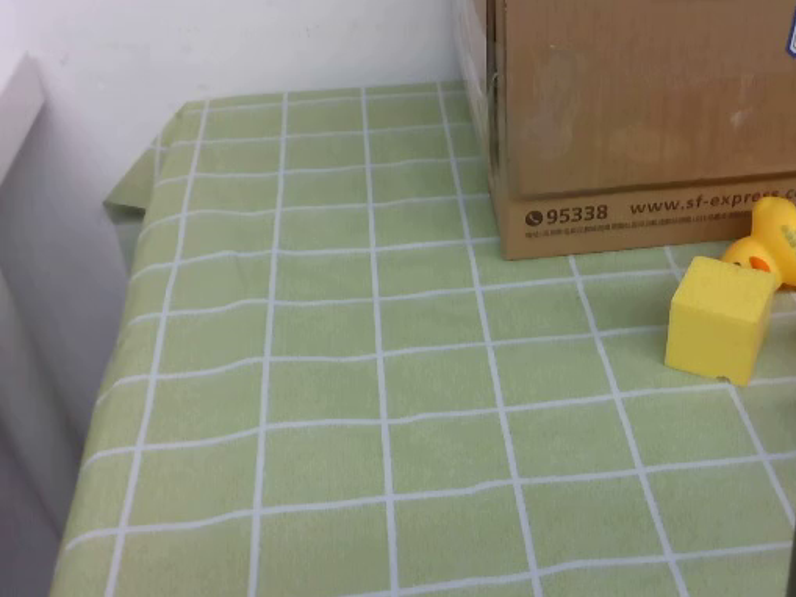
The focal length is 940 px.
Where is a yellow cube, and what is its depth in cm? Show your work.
Position in the image: (721, 305)
Edge pixels: (704, 376), (731, 265)
Size in the image = √((731 − 704)² + (376 − 265)²) = 114 px
True size ≈ 4.7 cm
Depth = focal length × true size ÷ size in the image = 940 × 4.7 ÷ 114 = 38.8 cm
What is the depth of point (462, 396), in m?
0.388
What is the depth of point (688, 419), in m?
0.377
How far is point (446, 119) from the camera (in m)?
0.563
